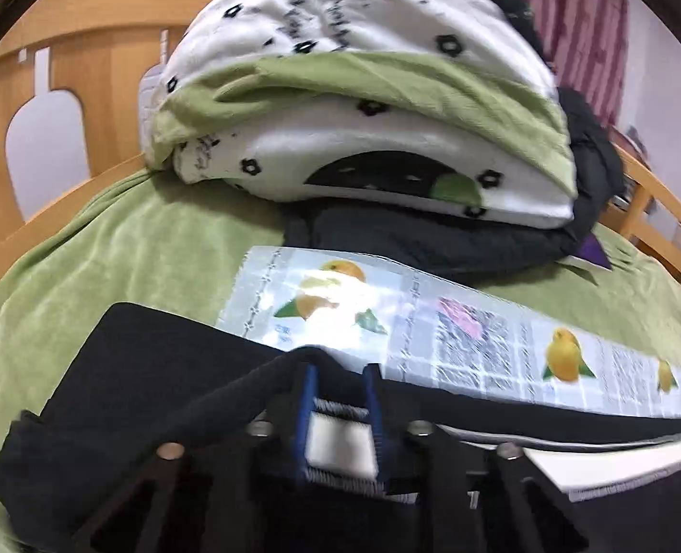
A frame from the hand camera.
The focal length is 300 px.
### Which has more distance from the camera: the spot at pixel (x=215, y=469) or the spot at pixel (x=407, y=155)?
spot at pixel (x=407, y=155)

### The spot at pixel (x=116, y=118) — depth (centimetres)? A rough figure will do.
32

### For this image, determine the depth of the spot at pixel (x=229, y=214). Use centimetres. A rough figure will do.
35

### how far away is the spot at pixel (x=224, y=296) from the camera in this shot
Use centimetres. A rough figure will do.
25

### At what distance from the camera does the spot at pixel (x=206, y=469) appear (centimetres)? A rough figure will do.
6

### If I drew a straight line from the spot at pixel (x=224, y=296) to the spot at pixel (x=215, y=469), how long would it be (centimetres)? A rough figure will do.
20

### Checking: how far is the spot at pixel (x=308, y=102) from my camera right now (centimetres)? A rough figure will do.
24

